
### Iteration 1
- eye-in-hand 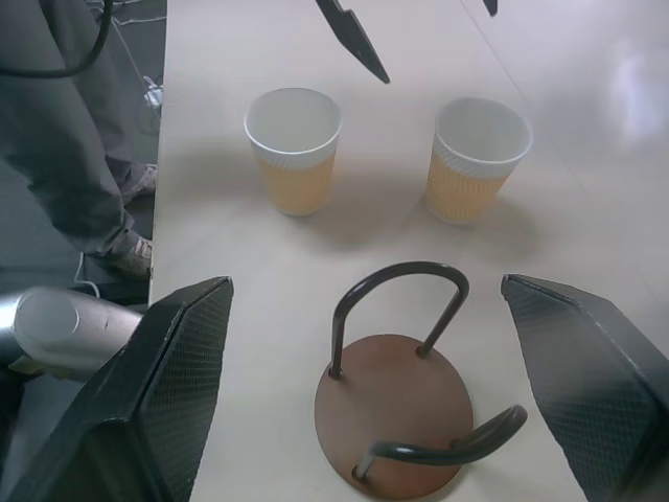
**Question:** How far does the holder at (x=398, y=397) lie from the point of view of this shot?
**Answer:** Roughly 10.6 inches.


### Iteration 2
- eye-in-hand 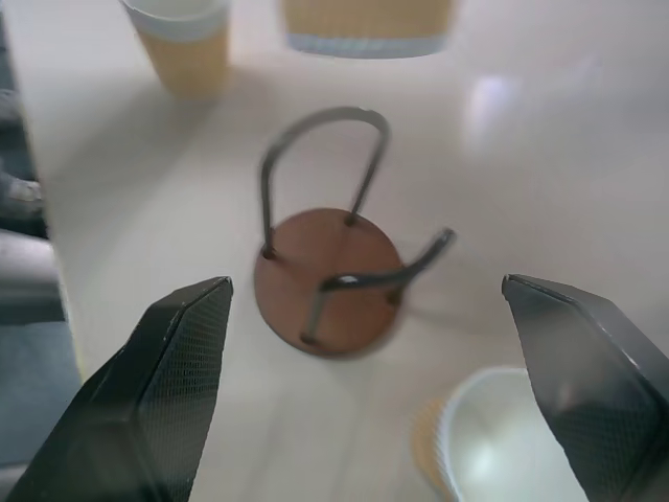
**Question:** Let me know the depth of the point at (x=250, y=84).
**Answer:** 13.5 inches, roughly.

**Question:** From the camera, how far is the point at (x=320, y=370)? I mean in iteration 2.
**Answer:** Its depth is about 10.3 inches.

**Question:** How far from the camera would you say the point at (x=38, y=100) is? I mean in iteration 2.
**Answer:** 12.3 inches from the camera.

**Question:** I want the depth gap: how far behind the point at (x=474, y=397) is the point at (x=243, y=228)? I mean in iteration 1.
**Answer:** The point at (x=243, y=228) sits 2.9 inches further back.

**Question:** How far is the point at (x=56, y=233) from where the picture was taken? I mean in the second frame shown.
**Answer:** About 10.8 inches from the camera.

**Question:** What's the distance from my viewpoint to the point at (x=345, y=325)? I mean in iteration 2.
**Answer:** The point at (x=345, y=325) sits about 10.5 inches away.

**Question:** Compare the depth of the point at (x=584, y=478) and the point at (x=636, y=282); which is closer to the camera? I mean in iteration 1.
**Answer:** Looks like the point at (x=584, y=478).

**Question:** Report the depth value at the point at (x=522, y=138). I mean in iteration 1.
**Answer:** Its depth is about 12.0 inches.

